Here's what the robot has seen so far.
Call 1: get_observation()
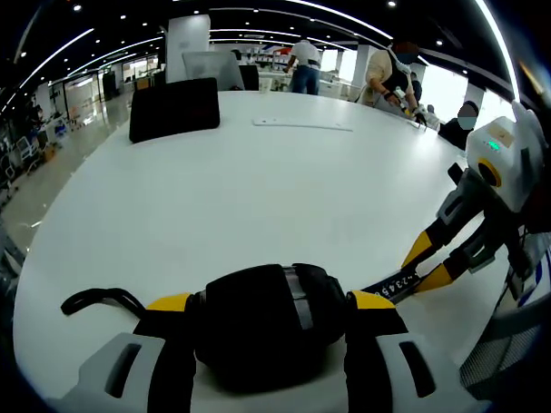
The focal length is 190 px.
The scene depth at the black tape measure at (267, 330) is 6.4 cm.
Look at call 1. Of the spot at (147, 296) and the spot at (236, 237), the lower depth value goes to the spot at (147, 296).
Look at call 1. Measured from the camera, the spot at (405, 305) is 14.4 cm away.
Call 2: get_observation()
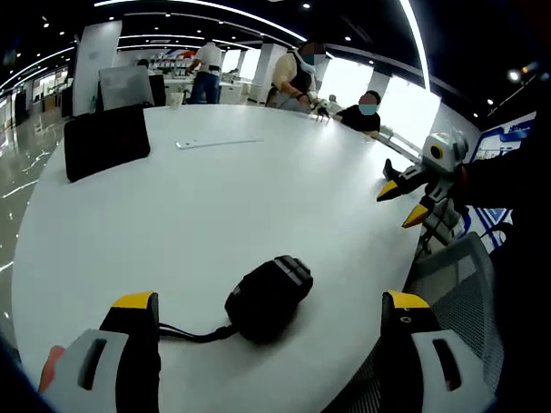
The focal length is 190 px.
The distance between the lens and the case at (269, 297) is 13.9 cm.
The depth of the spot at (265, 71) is 479.1 cm.
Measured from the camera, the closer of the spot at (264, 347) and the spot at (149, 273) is the spot at (264, 347).
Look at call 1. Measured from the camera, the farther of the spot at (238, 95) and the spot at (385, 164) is the spot at (238, 95).
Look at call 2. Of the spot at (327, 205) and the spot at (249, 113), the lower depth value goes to the spot at (327, 205).
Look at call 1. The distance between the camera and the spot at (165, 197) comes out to 22.6 cm.
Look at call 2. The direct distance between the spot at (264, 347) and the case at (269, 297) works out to 8.3 cm.
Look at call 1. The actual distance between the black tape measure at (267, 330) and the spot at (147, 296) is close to 13.2 cm.
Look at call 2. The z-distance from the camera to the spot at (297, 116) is 130.2 cm.
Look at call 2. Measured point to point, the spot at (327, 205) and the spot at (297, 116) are 110.4 cm apart.
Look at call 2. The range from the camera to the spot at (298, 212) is 36.9 cm.
